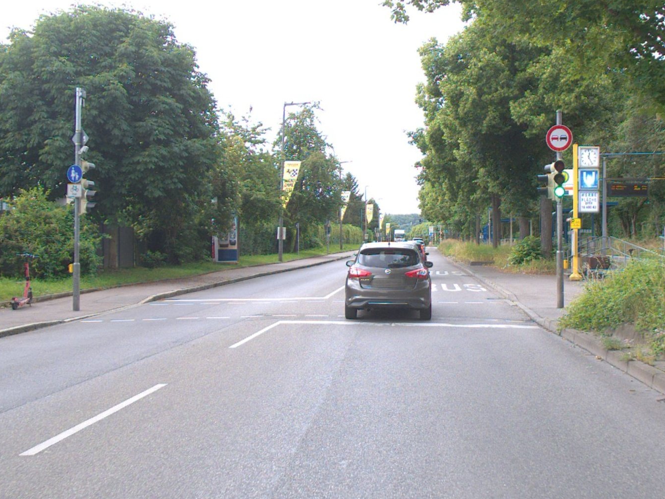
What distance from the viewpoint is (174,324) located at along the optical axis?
16.1 m

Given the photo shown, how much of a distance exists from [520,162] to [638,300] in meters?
27.5

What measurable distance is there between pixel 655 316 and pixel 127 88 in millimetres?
23859

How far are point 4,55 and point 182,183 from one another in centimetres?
760

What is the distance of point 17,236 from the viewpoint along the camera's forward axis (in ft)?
83.4

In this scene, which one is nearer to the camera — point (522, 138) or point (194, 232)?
point (522, 138)

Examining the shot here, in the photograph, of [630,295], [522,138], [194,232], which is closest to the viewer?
[630,295]

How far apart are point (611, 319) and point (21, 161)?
24114mm

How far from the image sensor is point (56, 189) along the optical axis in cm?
2884

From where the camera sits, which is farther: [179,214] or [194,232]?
[194,232]

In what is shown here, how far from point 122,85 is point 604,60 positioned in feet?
68.5

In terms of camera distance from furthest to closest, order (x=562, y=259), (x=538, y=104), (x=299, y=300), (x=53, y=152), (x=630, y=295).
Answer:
1. (x=562, y=259)
2. (x=538, y=104)
3. (x=53, y=152)
4. (x=299, y=300)
5. (x=630, y=295)

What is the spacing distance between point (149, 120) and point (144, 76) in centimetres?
184

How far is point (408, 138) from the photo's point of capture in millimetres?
49234

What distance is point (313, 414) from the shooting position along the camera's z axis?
7431mm

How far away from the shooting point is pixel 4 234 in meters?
25.7

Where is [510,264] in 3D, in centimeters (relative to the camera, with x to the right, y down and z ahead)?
(836, 69, 3715)

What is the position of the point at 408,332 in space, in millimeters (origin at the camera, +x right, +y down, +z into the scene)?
(1349, 1414, 14188)

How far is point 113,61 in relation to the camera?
2937 centimetres

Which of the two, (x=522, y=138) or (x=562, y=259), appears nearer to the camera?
(x=562, y=259)

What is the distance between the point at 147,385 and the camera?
9.07 m

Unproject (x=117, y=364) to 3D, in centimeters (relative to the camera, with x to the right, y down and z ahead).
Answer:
(-278, 142, 1058)

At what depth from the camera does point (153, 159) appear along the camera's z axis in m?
28.9
